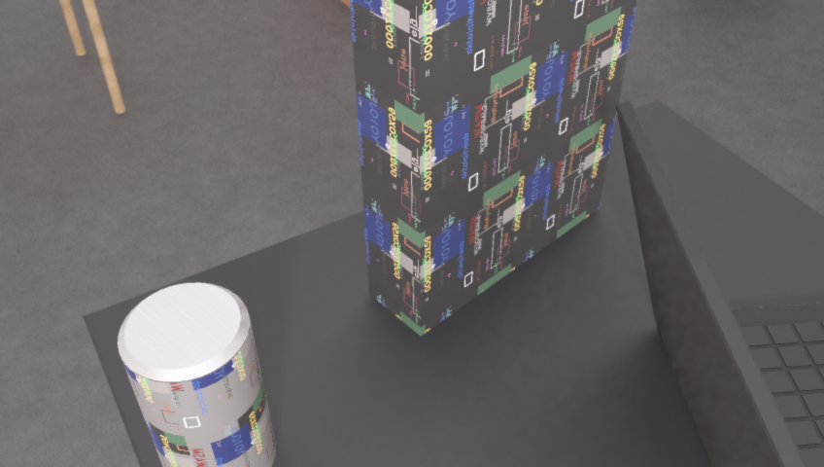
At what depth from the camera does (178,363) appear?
0.407 metres

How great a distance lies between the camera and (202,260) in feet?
6.424

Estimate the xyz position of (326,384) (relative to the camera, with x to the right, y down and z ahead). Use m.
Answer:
(-0.056, 0.098, 0.548)

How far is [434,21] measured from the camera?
0.424 meters

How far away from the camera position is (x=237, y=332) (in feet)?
1.384

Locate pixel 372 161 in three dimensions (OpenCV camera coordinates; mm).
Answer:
(-24, -44, 514)

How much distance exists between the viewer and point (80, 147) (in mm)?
2286

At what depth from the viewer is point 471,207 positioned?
538mm

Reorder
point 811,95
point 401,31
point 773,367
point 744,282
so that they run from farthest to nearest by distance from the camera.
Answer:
1. point 811,95
2. point 744,282
3. point 773,367
4. point 401,31

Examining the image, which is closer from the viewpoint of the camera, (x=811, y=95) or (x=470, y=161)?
(x=470, y=161)

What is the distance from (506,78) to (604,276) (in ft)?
0.640

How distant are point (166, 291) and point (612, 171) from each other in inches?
16.04

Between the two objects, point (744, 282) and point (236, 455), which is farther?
point (744, 282)

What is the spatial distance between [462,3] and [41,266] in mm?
1768

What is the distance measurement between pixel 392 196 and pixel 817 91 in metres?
2.302

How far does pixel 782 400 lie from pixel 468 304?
8.32 inches

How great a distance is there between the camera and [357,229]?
25.93 inches

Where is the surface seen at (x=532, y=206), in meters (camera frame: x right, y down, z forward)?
(0.086, -0.019, 0.594)

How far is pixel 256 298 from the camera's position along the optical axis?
1.986ft

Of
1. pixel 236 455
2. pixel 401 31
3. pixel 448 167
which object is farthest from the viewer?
pixel 448 167

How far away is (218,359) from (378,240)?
17.3cm

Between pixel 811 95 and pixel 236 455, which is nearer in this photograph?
pixel 236 455

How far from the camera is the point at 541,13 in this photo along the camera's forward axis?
0.484 meters
